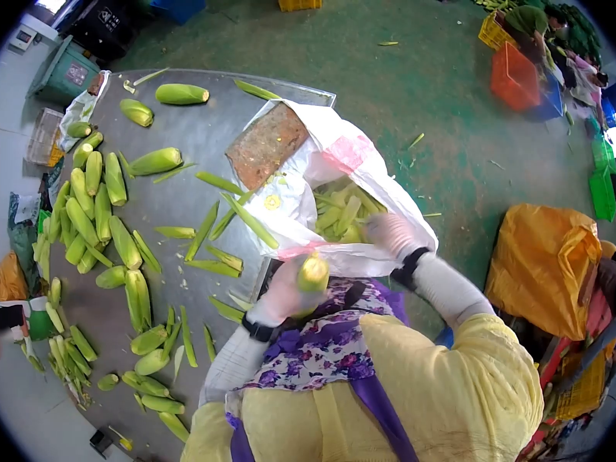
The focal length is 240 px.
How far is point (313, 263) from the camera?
0.377 m

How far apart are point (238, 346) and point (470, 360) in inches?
14.23

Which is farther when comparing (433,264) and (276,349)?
(433,264)

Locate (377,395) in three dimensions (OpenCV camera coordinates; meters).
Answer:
(0.068, 0.161, 0.182)

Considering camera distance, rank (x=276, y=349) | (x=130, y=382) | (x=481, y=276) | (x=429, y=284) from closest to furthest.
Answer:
(x=276, y=349) < (x=429, y=284) < (x=130, y=382) < (x=481, y=276)

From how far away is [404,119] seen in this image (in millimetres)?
1267

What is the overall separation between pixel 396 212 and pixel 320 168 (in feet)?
0.832

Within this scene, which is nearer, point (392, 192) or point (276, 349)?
point (276, 349)

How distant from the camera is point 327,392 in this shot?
0.684ft

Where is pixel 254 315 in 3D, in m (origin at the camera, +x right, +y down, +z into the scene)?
(-0.092, 0.143, 0.377)

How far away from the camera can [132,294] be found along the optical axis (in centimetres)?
54.5

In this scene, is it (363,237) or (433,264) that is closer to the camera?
(433,264)

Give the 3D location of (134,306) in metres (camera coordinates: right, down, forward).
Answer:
(-0.525, 0.227, 0.546)

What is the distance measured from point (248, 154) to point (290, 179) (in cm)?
12.1

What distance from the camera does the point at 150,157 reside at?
1.785ft

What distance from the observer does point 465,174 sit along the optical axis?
4.069 ft

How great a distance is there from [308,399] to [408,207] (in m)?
0.478

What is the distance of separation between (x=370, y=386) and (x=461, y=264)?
1383 mm

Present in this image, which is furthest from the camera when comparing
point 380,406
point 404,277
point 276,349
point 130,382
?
point 130,382

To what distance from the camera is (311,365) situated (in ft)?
0.819

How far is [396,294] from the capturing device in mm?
568

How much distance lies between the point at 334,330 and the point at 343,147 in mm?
403

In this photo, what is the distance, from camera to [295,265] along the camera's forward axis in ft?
1.317
